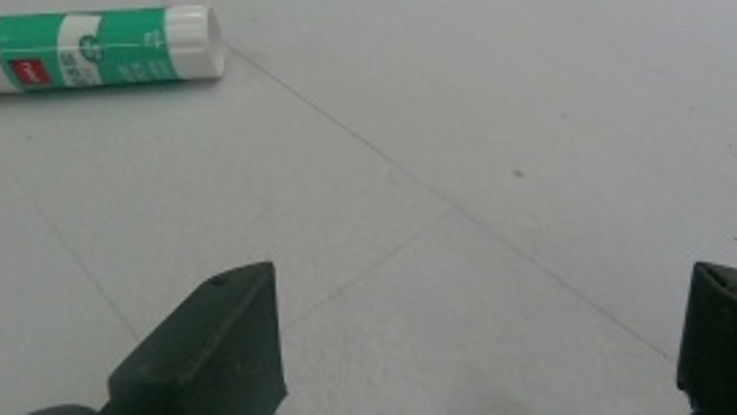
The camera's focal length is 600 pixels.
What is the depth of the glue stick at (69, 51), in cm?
19.4
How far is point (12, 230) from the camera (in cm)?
17.4
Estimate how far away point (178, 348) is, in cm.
7.1
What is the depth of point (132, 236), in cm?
17.3
